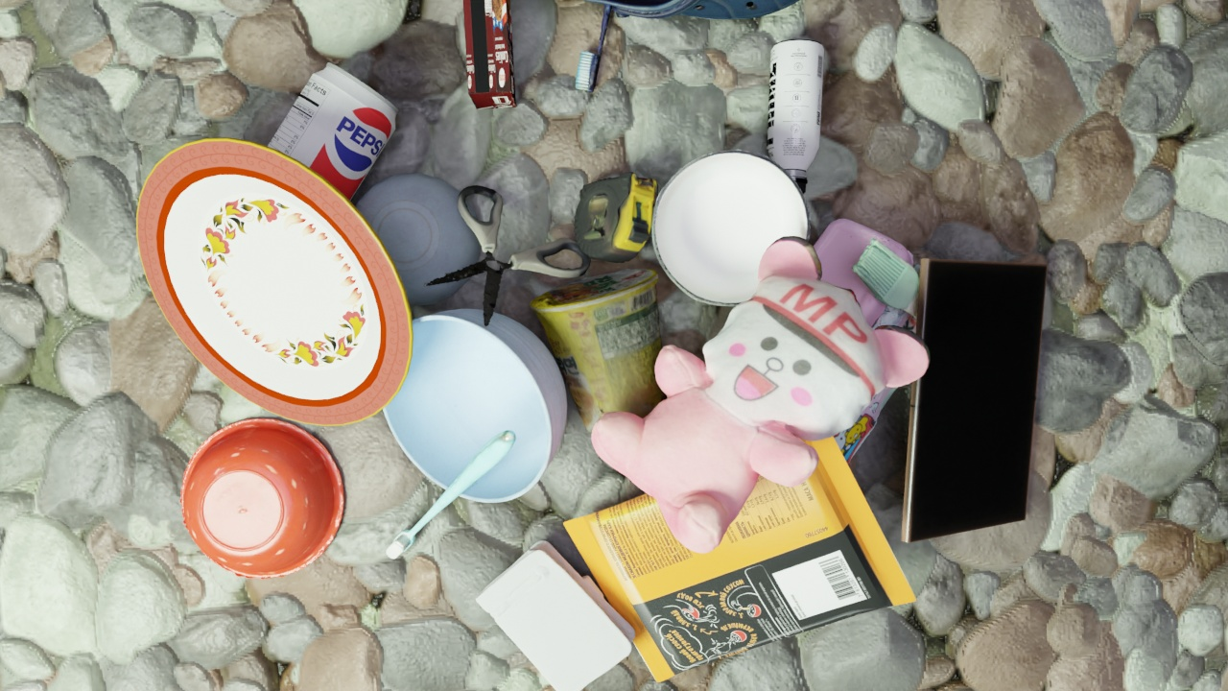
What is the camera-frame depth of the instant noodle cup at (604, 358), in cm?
67.1
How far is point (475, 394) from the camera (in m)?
0.63
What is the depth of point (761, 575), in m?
0.66
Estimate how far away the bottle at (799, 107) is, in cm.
69.0
